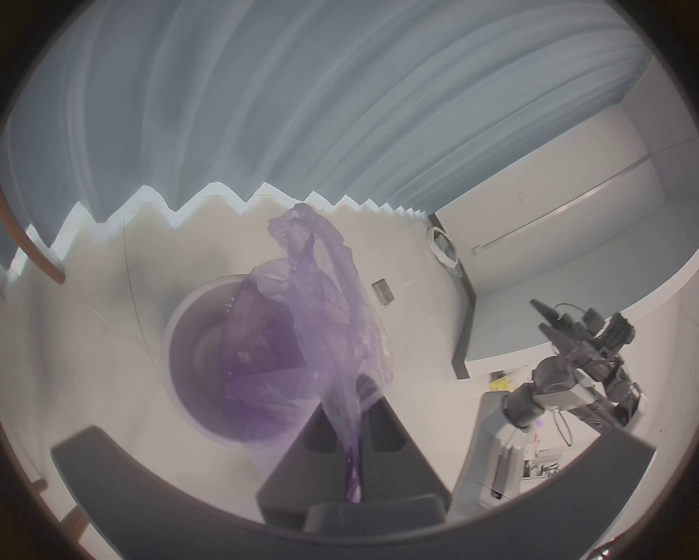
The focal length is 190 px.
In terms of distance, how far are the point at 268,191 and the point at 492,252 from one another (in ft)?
6.56

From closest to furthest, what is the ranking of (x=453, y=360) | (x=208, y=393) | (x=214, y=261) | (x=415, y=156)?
(x=208, y=393)
(x=214, y=261)
(x=415, y=156)
(x=453, y=360)

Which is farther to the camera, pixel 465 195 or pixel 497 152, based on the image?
pixel 465 195

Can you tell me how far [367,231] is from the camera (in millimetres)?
900

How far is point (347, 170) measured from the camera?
606 mm

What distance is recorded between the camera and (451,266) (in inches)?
61.05

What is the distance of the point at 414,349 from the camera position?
81.4 cm

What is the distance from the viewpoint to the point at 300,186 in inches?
22.41

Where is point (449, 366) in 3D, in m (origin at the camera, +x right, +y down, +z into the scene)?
(0.612, 0.523, 1.009)

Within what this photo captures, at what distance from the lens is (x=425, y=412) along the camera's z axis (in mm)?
707

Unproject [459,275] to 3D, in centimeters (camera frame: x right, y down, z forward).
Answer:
(112.4, -5.4, 174.8)

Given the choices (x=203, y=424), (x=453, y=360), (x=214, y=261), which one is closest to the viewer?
(x=203, y=424)

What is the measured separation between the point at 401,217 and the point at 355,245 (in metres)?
0.63

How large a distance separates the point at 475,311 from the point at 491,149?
1.37 meters

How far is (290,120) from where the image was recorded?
0.997 ft

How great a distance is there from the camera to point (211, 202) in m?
0.43

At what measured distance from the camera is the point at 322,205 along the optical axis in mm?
720

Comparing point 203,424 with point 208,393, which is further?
point 208,393

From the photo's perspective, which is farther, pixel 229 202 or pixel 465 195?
pixel 465 195

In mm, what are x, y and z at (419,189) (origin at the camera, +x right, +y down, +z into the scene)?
(420, -541, 1012)

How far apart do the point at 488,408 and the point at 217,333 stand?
1.984ft

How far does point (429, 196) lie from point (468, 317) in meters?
1.11

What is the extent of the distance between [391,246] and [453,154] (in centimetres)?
57.2
